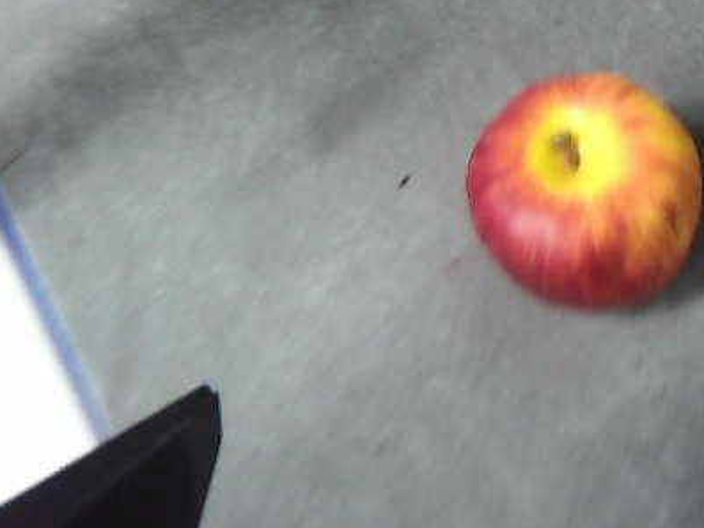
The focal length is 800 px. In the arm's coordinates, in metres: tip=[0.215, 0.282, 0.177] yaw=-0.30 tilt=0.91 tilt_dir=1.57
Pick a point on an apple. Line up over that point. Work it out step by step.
Apple: at (582, 174)
Where the gripper would land: (631, 525)
Offset right in the picture ≈ 0.004 m
Offset up in the picture ≈ 0.088 m
Picture right, in the arm's axes = (cos(yaw), sin(yaw)) = (cos(-0.30), sin(-0.30)) = (0.955, -0.296)
Picture up, in the arm's axes = (-sin(yaw), cos(yaw)) = (0.296, 0.955)
Move = offset right × picture right + offset up × picture up = 0.004 × (0.955, -0.296) + 0.088 × (0.296, 0.955) = (0.030, 0.083) m
Target = tip + move = (0.215, 0.282) + (0.030, 0.083) = (0.245, 0.365) m
Distance to move = √(0.030² + 0.083²) = 0.088 m
Lined up before the move (within 0.02 m)? 0.088 ≥ 0.02, so no
